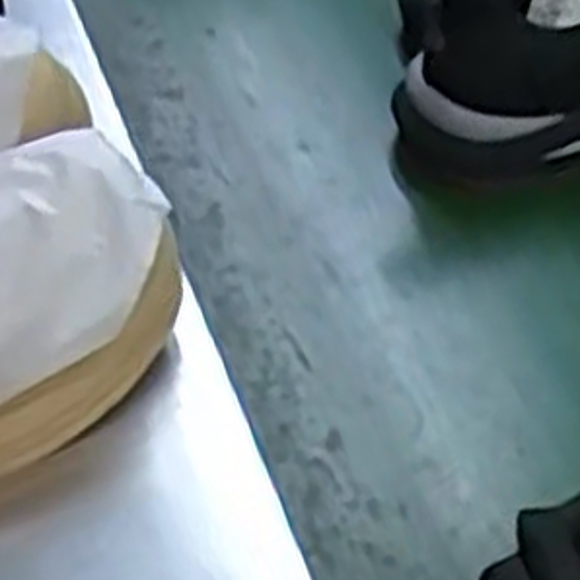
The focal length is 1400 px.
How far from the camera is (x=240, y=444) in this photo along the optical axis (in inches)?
26.65

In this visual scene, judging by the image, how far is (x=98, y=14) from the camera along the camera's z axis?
35.72 inches

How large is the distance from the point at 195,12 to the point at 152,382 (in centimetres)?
32.0

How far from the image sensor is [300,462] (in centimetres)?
69.6

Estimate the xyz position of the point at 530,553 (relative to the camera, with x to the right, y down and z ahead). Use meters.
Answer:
(0.092, 0.101, 0.542)

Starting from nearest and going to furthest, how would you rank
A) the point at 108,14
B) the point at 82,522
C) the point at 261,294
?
the point at 82,522 < the point at 261,294 < the point at 108,14

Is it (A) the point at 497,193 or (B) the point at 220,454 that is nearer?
(B) the point at 220,454

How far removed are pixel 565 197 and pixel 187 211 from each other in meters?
0.220

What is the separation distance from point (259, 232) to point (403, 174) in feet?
0.353

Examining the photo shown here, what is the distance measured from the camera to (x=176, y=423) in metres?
0.701

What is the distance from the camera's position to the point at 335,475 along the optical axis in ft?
2.275

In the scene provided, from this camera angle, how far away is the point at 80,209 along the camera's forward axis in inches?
25.31

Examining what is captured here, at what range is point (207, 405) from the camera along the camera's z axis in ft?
2.302

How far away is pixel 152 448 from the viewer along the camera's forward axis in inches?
27.24

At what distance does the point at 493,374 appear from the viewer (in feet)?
2.515

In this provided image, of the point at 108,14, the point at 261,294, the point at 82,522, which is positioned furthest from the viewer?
the point at 108,14

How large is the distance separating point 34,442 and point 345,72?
364 mm

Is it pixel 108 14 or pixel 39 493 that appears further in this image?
pixel 108 14

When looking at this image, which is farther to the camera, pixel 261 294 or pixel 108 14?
pixel 108 14

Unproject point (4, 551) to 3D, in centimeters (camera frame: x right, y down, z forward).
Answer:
(-13.6, 12.5, 67.2)

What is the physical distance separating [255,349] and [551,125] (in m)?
0.215

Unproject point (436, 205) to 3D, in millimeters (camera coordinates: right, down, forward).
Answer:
(87, -50, 831)

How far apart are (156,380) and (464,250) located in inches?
8.68
